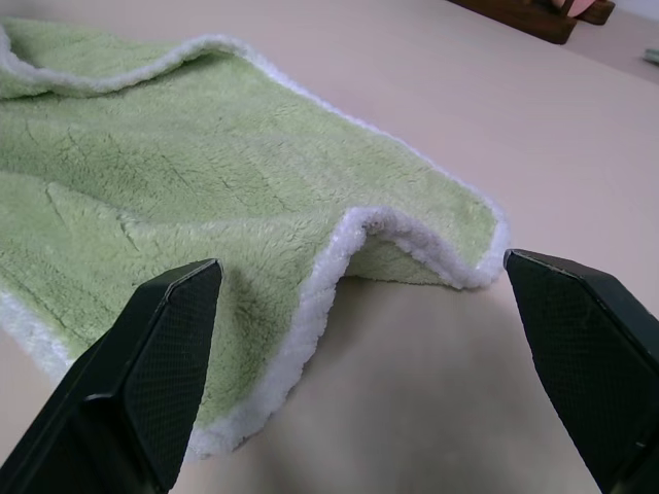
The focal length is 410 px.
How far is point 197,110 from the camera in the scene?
20.0 centimetres

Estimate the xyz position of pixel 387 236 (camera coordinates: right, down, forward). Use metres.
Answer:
(0.018, -0.003, 0.117)

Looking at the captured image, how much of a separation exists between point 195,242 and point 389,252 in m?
0.063

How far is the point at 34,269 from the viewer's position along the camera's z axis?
0.121 metres

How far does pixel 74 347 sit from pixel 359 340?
0.084 meters

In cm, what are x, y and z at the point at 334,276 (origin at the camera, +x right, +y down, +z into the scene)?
(0.3, 0.8, 10.4)

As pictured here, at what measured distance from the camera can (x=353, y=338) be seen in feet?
0.444

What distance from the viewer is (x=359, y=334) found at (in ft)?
0.447

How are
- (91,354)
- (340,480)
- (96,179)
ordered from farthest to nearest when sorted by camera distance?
(96,179), (340,480), (91,354)

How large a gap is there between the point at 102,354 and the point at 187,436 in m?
0.024

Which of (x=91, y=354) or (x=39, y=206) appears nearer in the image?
(x=91, y=354)

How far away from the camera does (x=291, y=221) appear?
0.110m

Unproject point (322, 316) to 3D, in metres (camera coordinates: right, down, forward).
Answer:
(0.000, 0.018, 0.106)

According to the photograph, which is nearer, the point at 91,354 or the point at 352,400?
the point at 91,354

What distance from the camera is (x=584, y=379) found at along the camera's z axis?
7.1cm

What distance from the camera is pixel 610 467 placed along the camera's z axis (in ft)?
0.211

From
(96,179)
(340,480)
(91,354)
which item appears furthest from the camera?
(96,179)

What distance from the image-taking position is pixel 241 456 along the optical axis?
4.26 inches

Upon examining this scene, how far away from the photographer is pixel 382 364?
0.131 metres

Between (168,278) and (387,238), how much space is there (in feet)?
0.207

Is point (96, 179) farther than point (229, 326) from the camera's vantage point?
Yes

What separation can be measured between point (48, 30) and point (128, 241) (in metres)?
0.181

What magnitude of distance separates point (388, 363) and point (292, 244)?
0.054 metres
